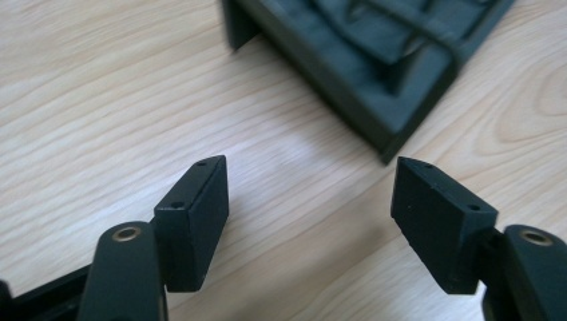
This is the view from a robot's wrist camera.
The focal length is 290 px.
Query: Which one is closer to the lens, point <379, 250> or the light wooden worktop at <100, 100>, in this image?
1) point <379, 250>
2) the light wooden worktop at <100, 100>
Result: 1
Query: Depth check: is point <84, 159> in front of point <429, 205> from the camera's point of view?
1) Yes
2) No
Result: 2
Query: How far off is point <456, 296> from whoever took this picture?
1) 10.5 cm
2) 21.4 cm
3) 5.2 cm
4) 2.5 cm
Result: 1
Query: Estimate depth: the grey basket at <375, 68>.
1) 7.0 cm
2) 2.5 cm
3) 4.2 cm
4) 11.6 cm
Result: 4
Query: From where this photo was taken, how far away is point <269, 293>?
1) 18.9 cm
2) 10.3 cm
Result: 2
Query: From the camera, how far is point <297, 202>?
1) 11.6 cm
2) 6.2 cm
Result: 1
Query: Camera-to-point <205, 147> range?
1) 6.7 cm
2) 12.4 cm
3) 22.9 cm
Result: 2
